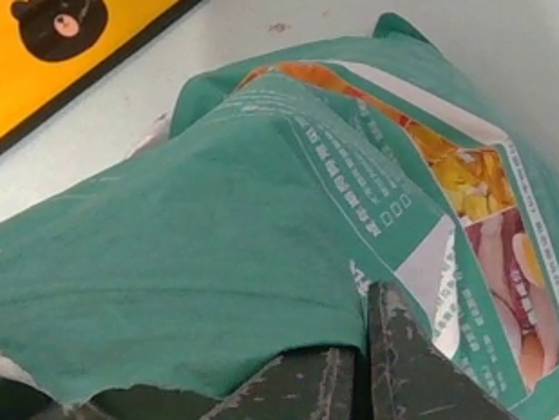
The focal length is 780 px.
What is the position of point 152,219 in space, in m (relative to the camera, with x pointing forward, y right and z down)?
(0.139, -0.022, 0.002)

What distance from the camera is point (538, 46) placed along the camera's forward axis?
46.3cm

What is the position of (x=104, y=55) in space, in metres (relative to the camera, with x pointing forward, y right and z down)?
(0.486, -0.104, -0.094)

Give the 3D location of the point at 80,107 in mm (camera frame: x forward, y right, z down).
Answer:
(489, -119, -62)

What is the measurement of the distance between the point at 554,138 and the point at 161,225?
367mm

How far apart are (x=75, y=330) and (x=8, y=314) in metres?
0.012

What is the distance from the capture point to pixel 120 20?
0.479m

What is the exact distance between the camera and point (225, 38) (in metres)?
0.489

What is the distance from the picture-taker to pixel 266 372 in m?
0.098

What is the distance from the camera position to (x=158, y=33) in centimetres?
49.1

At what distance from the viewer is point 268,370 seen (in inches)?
3.91

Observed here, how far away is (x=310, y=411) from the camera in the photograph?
8.5 cm

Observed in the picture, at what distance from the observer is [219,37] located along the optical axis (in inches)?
19.25

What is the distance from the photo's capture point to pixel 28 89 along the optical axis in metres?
0.476
